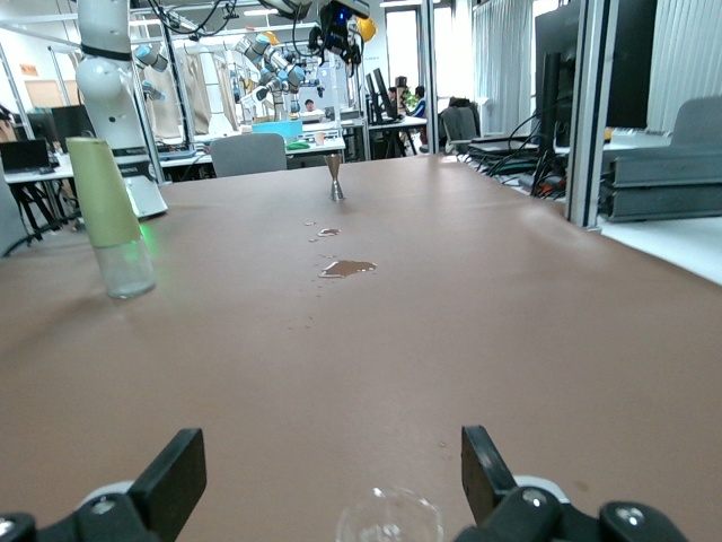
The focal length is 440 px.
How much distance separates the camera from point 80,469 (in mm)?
342

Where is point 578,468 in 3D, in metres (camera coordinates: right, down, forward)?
(0.149, 0.135, 0.300)

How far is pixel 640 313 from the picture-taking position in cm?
48.5

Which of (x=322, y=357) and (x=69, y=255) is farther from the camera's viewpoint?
(x=69, y=255)

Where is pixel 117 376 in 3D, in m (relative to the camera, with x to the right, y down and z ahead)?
(-0.263, 0.111, 0.464)

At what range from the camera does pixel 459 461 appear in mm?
316

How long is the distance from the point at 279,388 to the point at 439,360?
0.523 feet

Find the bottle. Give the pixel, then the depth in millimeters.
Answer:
[107, 215], 622 millimeters

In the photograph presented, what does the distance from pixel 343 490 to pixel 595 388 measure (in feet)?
0.76

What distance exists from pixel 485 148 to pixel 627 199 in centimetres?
86.1

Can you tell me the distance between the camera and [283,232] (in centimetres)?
94.3

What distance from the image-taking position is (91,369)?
48.1 centimetres

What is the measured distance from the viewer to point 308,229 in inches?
36.78

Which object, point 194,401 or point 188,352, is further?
point 188,352

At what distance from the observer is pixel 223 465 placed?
33.2 centimetres

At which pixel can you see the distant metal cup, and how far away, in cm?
[335, 178], 123.5 cm

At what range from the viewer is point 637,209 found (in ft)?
2.68

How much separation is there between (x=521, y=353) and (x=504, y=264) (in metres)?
0.25

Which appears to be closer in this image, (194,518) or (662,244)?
(194,518)
